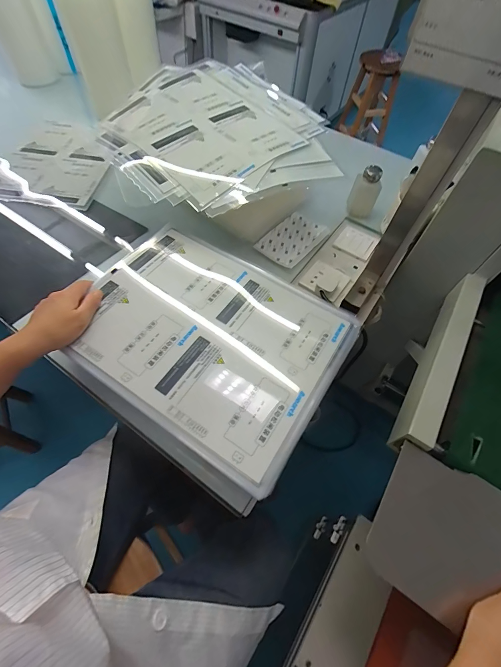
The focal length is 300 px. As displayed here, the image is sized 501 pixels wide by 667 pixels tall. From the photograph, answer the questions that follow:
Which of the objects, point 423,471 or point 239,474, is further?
point 423,471

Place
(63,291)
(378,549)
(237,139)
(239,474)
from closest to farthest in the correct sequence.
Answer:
1. (239,474)
2. (378,549)
3. (63,291)
4. (237,139)

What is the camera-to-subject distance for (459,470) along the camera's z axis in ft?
1.474

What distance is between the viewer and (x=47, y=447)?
1.239m

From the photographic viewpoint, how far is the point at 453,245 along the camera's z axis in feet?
2.435

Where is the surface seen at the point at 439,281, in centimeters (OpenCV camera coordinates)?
(49.7, -13.6, 79.5)

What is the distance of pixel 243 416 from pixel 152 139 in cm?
55.8

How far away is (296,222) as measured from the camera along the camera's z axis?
2.417 feet

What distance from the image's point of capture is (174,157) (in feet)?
1.985

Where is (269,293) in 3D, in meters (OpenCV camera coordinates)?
(0.030, -0.066, 0.493)

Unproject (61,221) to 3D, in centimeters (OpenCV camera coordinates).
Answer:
(-121.8, -71.9, 195.1)

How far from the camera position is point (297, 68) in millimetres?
1967

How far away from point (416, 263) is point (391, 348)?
0.269m

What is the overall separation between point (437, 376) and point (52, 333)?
1.932 ft

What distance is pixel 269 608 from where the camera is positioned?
463mm

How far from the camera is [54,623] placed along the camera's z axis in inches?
9.56

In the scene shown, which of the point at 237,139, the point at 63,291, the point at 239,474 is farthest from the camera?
the point at 237,139

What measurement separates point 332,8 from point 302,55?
0.962ft

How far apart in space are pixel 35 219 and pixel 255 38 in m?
1.829

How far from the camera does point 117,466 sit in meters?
0.550

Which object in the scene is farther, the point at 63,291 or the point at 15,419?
the point at 15,419

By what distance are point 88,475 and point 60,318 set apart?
0.266 meters

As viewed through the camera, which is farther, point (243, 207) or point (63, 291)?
point (243, 207)
